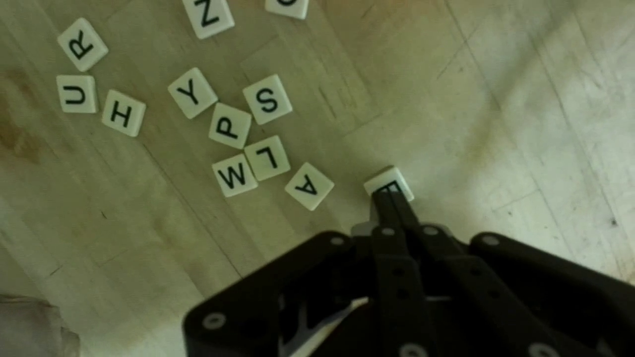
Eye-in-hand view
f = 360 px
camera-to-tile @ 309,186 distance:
18.4 cm
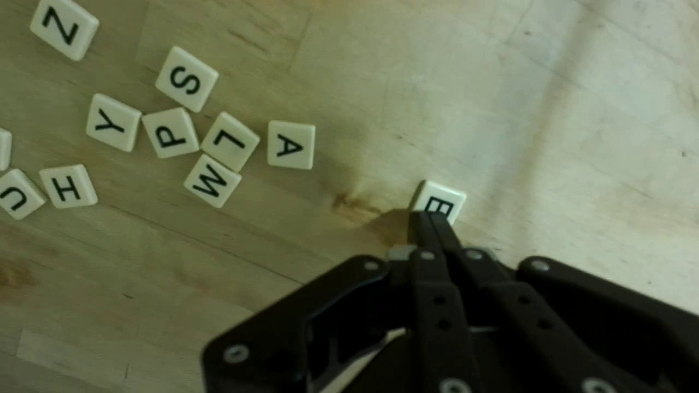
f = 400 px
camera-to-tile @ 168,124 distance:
16.3 cm
